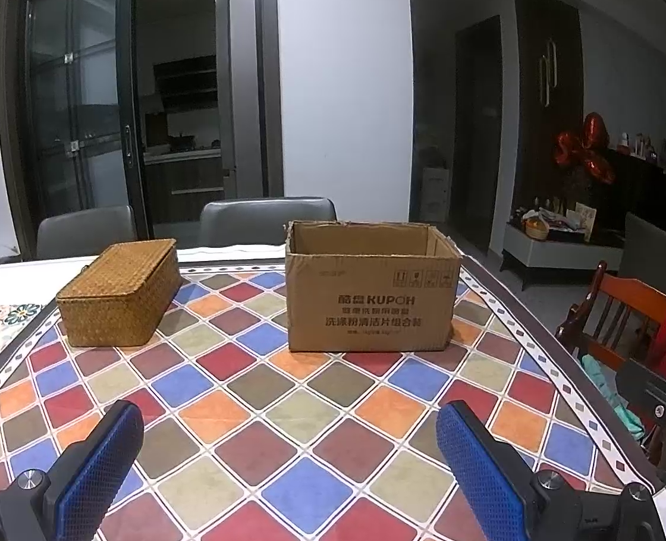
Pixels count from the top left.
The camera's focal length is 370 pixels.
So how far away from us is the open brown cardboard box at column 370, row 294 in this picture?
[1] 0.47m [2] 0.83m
1
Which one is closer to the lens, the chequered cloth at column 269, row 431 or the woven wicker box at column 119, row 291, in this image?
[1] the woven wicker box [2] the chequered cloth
2
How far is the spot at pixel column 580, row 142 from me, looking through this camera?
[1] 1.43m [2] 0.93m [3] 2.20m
3
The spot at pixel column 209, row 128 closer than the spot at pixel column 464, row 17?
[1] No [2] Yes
1
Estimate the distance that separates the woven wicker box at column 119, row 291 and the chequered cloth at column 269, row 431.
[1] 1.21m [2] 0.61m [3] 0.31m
3
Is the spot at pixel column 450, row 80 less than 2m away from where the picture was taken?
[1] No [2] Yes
1
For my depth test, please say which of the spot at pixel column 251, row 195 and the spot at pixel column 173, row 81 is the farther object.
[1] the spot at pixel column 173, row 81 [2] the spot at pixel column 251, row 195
1
